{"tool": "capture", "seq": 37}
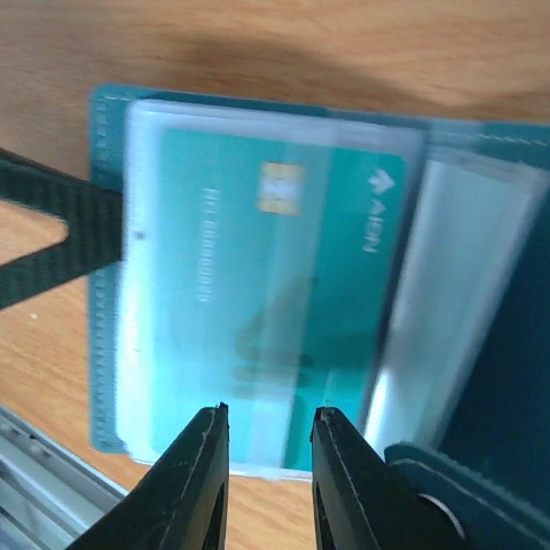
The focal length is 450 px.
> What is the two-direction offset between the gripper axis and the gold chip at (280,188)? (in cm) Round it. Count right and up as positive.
[0, 5]
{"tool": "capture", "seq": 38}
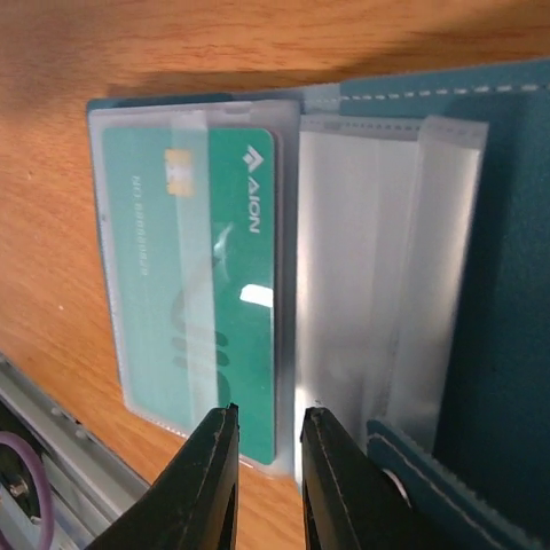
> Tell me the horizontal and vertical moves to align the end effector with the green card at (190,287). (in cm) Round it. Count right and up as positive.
[-2, 2]
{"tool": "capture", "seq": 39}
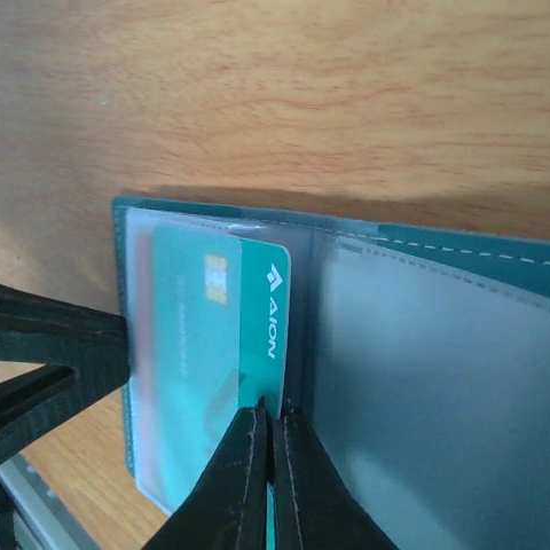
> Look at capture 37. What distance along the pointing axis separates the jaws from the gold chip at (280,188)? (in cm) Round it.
2
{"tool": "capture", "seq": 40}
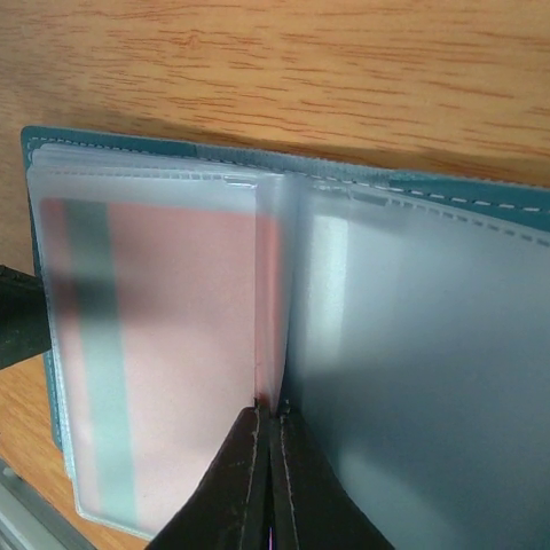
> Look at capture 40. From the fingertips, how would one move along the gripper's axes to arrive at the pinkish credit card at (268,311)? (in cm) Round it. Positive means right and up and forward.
[0, 3, 0]
